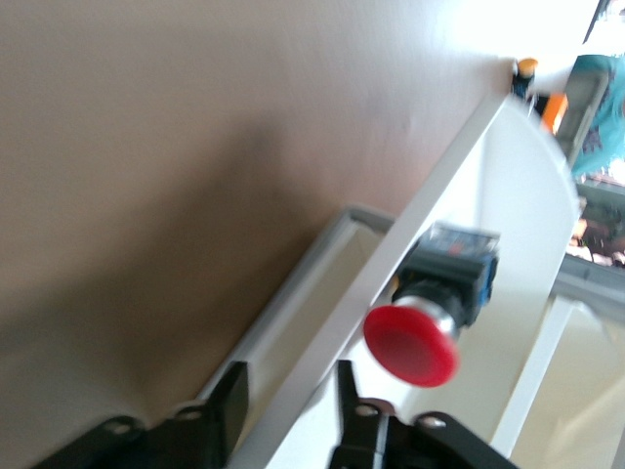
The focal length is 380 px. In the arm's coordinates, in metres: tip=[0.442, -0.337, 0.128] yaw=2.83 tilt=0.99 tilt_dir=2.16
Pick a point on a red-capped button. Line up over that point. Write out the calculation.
Red-capped button: at (404, 339)
Where the gripper would land: (135, 261)
Error right in the picture ≈ 0.025 m
Error up in the picture ≈ 0.034 m, ignoring height (the point only appears below the landing spot because of the viewpoint)
Picture right, in the arm's axes = (cos(yaw), sin(yaw)) = (cos(2.83), sin(2.83)) = (-0.952, 0.307)
Picture up, in the arm's axes = (-sin(yaw), cos(yaw)) = (-0.307, -0.952)
Move = error right × picture right + error up × picture up = 0.025 × (-0.952, 0.307) + 0.034 × (-0.307, -0.952) = (-0.034, -0.025) m
Target = tip + move = (0.442, -0.337) + (-0.034, -0.025) = (0.408, -0.362) m
Length of the move = √((-0.034)² + (-0.025)²) = 0.042 m
Lined up before the move (within 0.02 m)? 0.042 ≥ 0.02, so no
